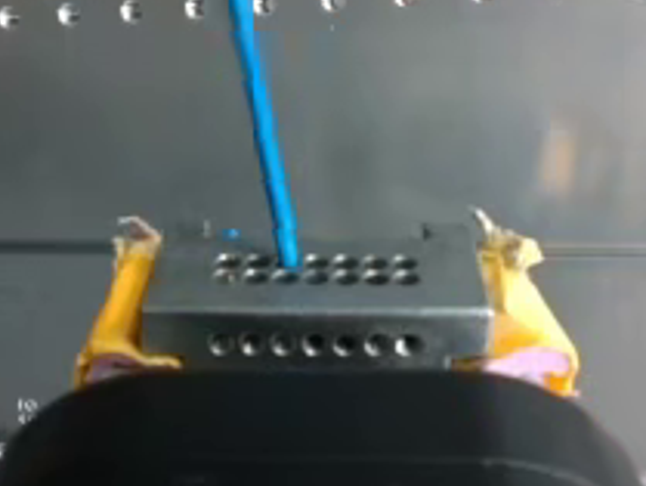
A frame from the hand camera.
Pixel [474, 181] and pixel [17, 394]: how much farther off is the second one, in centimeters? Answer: 5.6 cm
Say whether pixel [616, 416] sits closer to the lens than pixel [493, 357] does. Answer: No
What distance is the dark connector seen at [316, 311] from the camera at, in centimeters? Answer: 11.1 cm
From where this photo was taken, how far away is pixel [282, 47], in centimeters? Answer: 26.5 cm
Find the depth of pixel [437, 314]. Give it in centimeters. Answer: 11.1 cm
